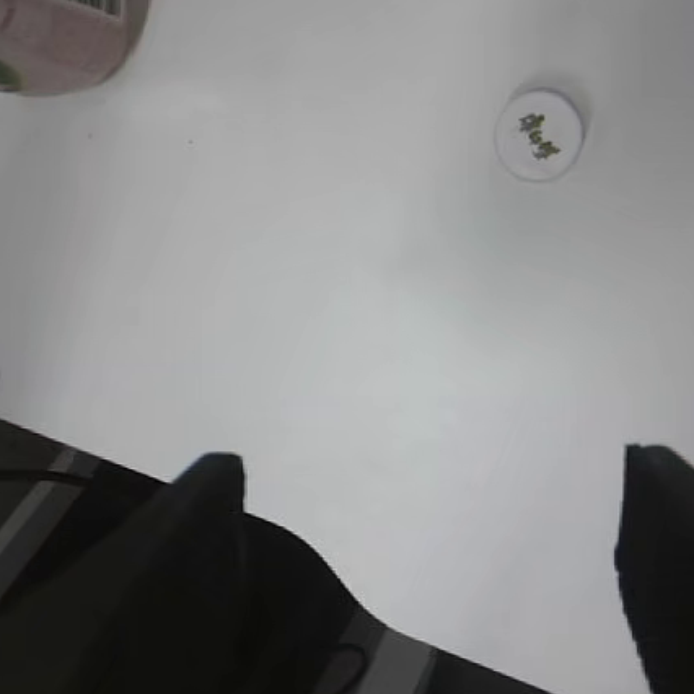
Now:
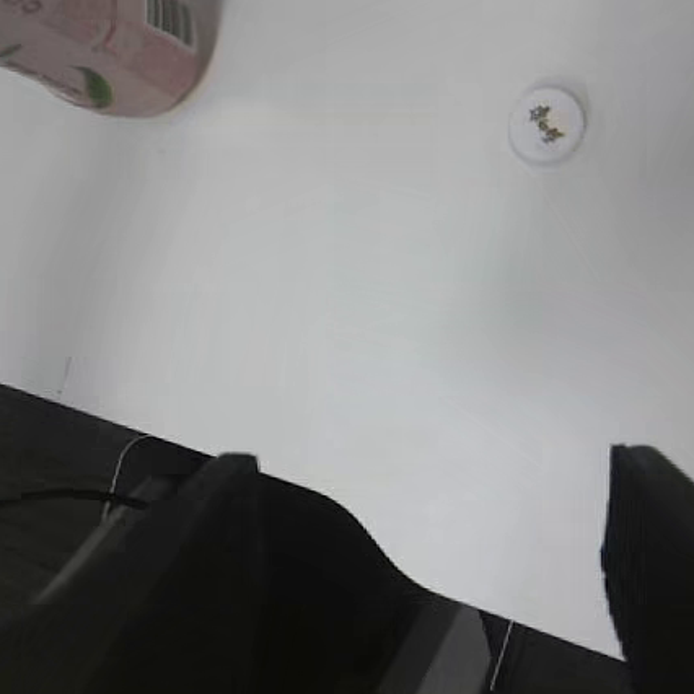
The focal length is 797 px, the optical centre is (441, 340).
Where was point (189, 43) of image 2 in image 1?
[115, 12]
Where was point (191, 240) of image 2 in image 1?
[125, 240]
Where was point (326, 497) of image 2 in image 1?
[282, 528]
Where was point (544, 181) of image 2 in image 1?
[533, 200]
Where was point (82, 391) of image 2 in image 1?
[6, 401]
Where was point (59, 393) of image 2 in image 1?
out of view
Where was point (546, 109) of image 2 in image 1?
[539, 118]
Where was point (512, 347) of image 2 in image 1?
[486, 385]
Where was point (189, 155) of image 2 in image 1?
[121, 141]
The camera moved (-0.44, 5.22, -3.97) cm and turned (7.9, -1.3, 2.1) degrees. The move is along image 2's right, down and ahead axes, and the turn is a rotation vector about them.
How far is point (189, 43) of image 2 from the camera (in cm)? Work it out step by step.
In image 1: (115, 12)
Lens distortion: small
Without the rotation = (115, 12) rotated by (-7.9, 1.3, -2.1) degrees = (140, 148)
Shift in y = 148 − 43 = 105 px
Pixels from centre = 148 − 340 = -192 px
Depth = (focal length × move down − pixels from centre × move ahead) / shift = (797 × 5.22 − (-192) × (-3.97)) / 105 = (4160.34 − 762.24) / 105 = 3398.1 / 105 = 32.4 cm
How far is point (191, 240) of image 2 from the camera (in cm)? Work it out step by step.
In image 1: (125, 240)
Lens distortion: small
Without the rotation = (125, 240) rotated by (-7.9, 1.3, -2.1) degrees = (146, 362)
Shift in y = 362 − 240 = 122 px
Pixels from centre = 362 − 340 = 22 px
Depth = (focal length × move down − pixels from centre × move ahead) / shift = (797 × 5.22 − 22 × (-3.97)) / 122 = (4160.34 − (-87.34)) / 122 = 4247.68 / 122 = 34.8 cm
